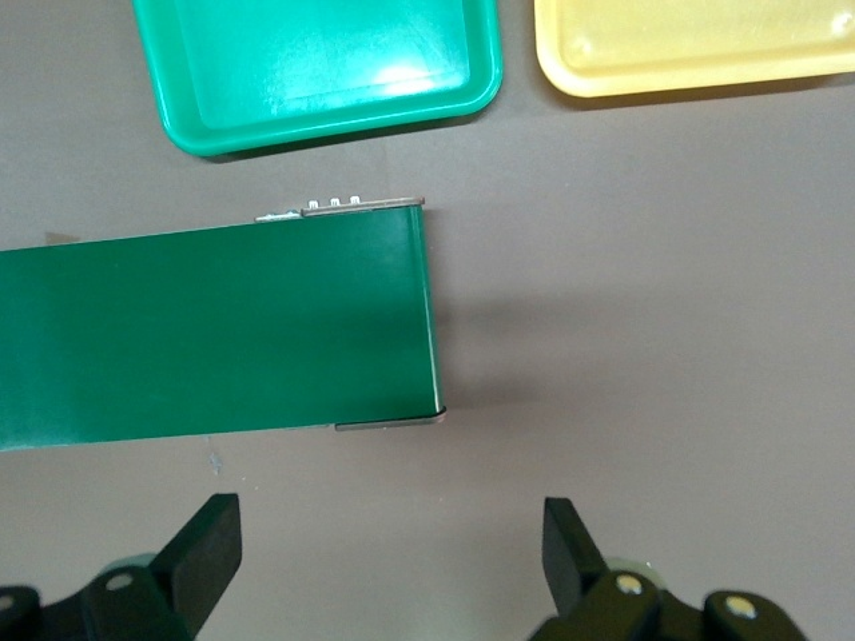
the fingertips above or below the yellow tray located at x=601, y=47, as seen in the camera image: below
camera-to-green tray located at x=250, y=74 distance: 392 millimeters
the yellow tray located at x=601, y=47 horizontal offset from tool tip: 139 millimeters right
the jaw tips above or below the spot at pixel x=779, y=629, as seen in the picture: above
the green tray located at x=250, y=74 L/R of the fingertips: left
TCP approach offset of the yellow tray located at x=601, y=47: 241 millimeters
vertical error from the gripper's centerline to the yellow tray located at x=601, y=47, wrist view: 236 millimeters up
